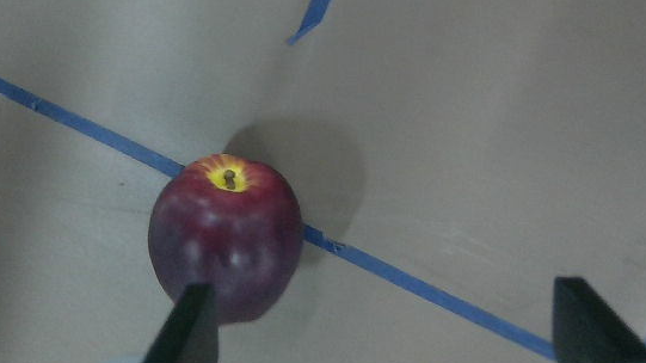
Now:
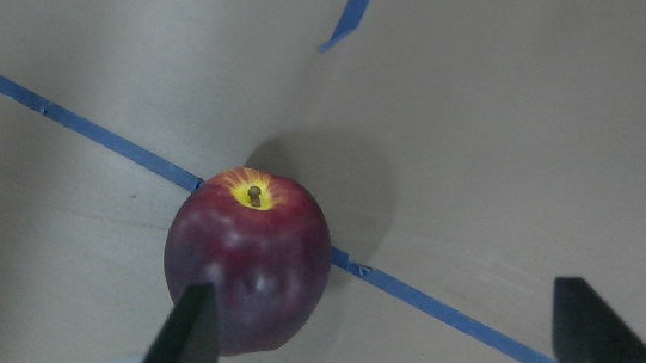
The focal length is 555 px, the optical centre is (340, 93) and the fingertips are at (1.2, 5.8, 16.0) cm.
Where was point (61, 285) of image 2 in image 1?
[58, 270]
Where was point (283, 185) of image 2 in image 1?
[256, 169]
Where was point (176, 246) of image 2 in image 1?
[157, 228]
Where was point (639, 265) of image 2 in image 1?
[592, 235]
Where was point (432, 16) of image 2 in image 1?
[391, 9]
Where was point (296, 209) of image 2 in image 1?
[268, 190]
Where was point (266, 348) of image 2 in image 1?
[246, 318]
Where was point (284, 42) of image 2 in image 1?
[255, 36]
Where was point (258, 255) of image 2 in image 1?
[232, 233]
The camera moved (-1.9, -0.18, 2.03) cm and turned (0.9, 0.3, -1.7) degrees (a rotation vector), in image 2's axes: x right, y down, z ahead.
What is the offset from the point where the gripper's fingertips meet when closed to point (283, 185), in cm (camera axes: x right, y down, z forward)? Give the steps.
In image 1: (256, 169)
Lens distortion: small
Corrected for the turn = (256, 169) rotated by (-0.9, -0.3, 1.7) degrees = (250, 175)
Disparity in x = 250 - 283 = -33 px
Pixels from centre = 250 - 340 = -90 px
Depth = (focal length · move right - pixels from centre · move ahead) / disparity = (555 · (-1.9) - (-90) · 2.03) / (-33) = (-1054.5 - (-182.7)) / (-33) = -871.8 / (-33) = 26.4 cm
Right of the camera = (x - centre x) · depth / focal length = (283 - 340) · 26.4 / 555 = -2.7 cm
Down from the camera = (y - centre y) · depth / focal length = (185 - 93) · 26.4 / 555 = 4.4 cm
Offset = (right, down, depth) - fingertips = (-2.7, 4.4, 26.4) - (1.2, 5.8, 16.0) = (-3.9, -1.4, 10.4) cm
If I closed now, would that point be between the fingertips? no
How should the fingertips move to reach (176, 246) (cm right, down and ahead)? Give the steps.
In image 1: (157, 228)
Lens distortion: small
Corrected for the turn = (157, 228) rotated by (-0.9, -0.3, 1.7) degrees = (149, 232)
Disparity in x = 149 - 176 = -27 px
Pixels from centre = 149 - 340 = -191 px
Depth = (focal length · move right - pixels from centre · move ahead) / disparity = (555 · (-1.9) - (-191) · 2.03) / (-27) = (-1054.5 - (-387.73)) / (-27) = -666.77 / (-27) = 24.7 cm
Right of the camera = (x - centre x) · depth / focal length = (176 - 340) · 24.7 / 555 = -7.3 cm
Down from the camera = (y - centre y) · depth / focal length = (246 - 93) · 24.7 / 555 = 6.8 cm
Offset = (right, down, depth) - fingertips = (-7.3, 6.8, 24.7) - (1.2, 5.8, 16.0) = (-8.5, 1.0, 8.7) cm
If I closed now, would that point be between the fingertips? no
